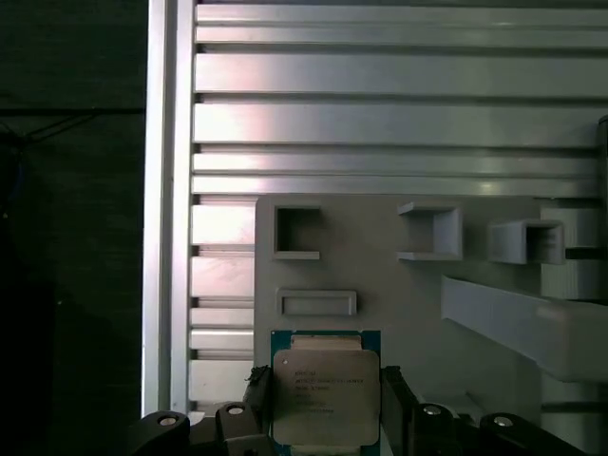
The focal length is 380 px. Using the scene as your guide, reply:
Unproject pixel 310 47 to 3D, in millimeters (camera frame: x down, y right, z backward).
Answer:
(-147, 6, -297)

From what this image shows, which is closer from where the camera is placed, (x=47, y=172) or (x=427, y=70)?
(x=427, y=70)

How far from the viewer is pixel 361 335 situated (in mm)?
167

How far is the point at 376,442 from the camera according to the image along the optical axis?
0.15 metres

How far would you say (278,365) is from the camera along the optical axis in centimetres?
15.0

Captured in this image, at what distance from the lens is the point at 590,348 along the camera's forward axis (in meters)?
0.14

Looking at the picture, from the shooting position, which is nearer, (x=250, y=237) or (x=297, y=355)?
(x=297, y=355)

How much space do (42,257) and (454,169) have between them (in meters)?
1.23

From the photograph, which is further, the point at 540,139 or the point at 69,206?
the point at 69,206

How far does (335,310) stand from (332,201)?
0.265ft

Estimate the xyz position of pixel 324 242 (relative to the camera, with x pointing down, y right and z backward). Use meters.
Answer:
(0.008, 0.017, -0.285)

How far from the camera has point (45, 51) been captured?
1.16 meters

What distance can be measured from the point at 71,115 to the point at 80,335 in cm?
63.2

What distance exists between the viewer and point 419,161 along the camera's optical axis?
29.3 cm

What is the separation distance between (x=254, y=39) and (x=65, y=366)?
3.887ft

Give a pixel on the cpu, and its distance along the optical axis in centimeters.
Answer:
(325, 393), 14.9 centimeters

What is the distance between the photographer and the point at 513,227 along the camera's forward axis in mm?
254

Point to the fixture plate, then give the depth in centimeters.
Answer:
[380, 286], 28.3 centimeters

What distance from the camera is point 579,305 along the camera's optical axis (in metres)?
0.15
